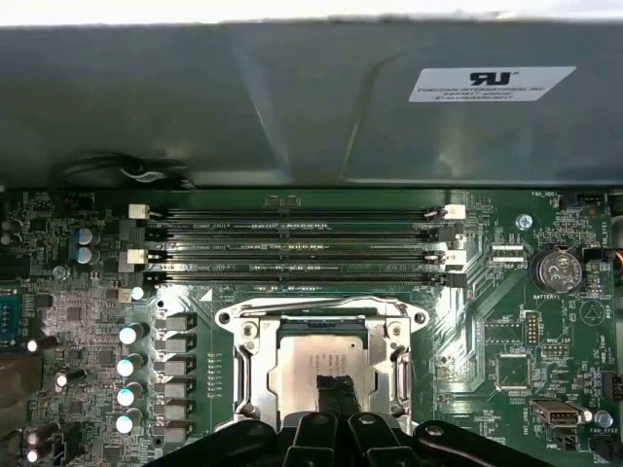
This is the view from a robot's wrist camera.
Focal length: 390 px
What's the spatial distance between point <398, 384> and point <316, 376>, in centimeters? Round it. 4
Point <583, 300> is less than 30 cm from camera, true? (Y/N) Y
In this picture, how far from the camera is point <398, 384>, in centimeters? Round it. 18
